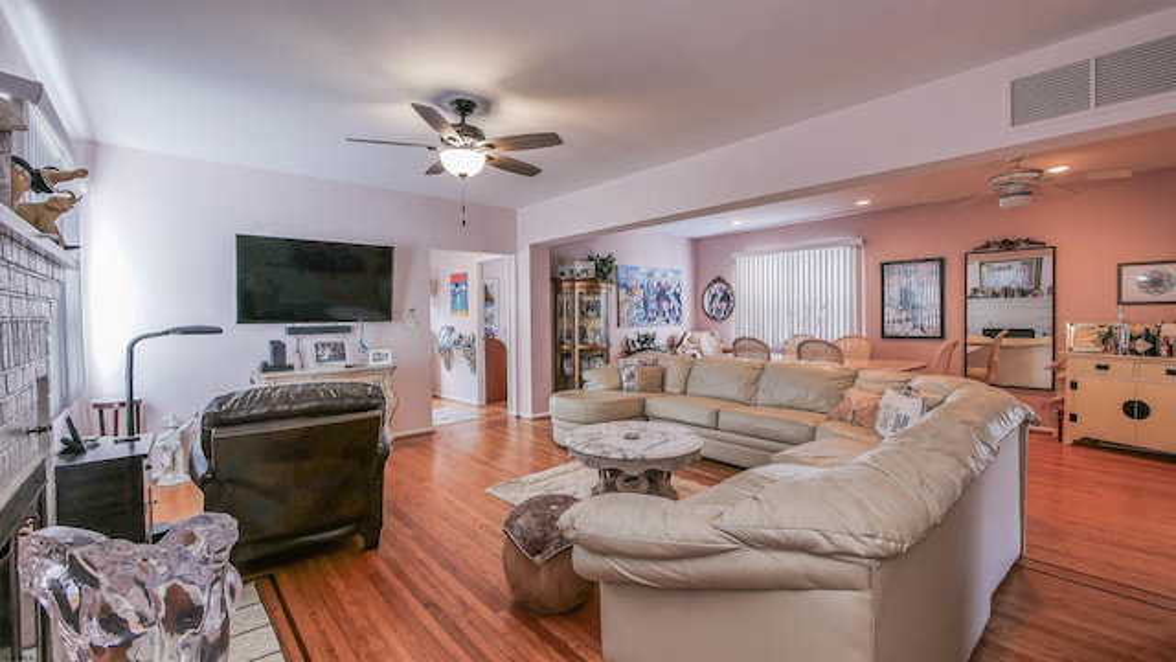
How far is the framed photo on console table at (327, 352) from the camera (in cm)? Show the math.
Endpoints: (312, 352), (347, 352)
Actual size: about 33.6 cm
Size in pixels = 347 - 312 = 35 px
Focal length: about 500 px
Distance from the camera = focal length * actual size / size in pixels = 500 * 33.6 / 35 = 480.0 cm
